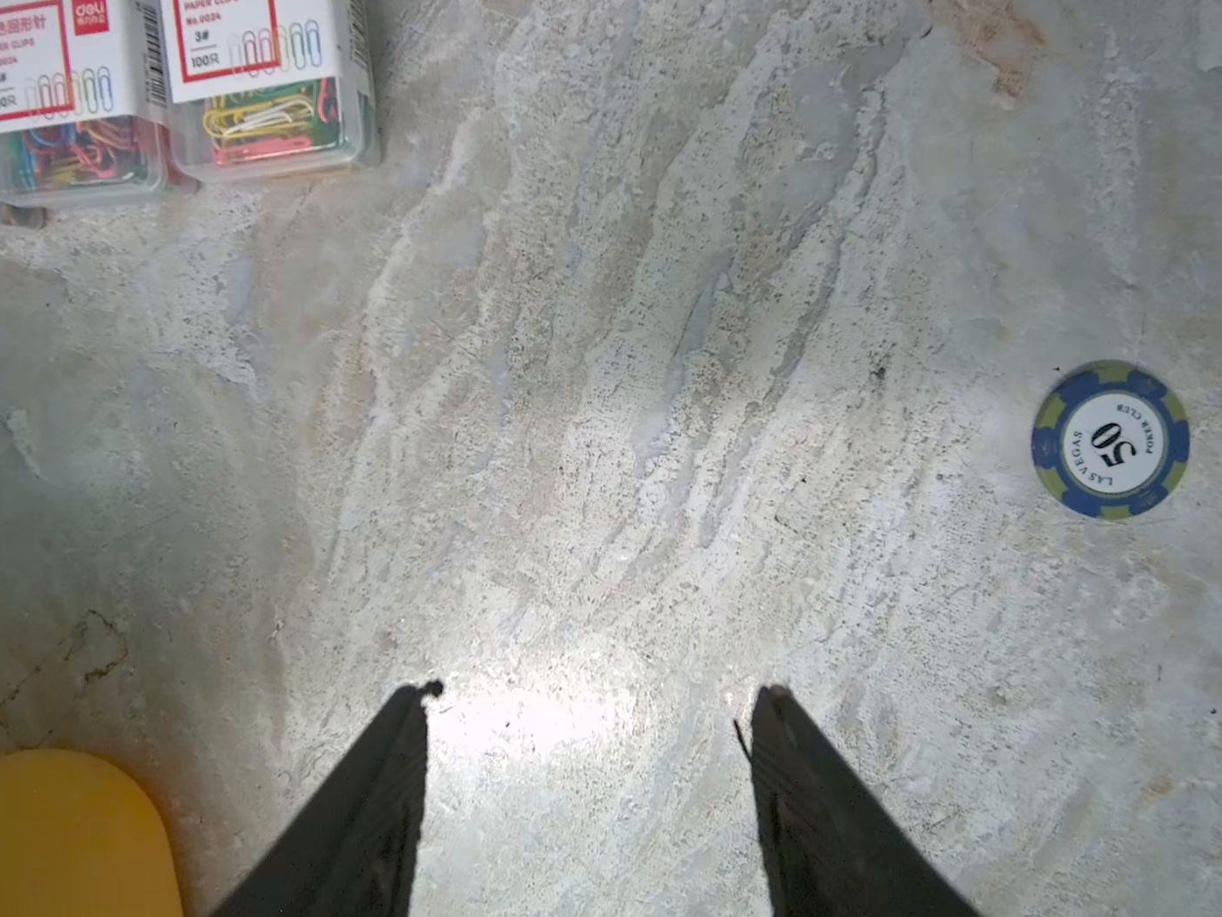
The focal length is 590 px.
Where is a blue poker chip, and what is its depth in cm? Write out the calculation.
Location: (1111, 431)
Edge pixels: (1052, 391), (1169, 492)
Apparent size = sqrt((1169 - 1052)**2 + (492 - 391)**2) = 155 px
Real size ~ 4.2 cm
Depth = focal length * real size / apparent size = 590 * 4.2 / 155 = 16.0 cm
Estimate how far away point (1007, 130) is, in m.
0.166
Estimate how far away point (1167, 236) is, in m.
0.164
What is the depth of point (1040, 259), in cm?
16.7
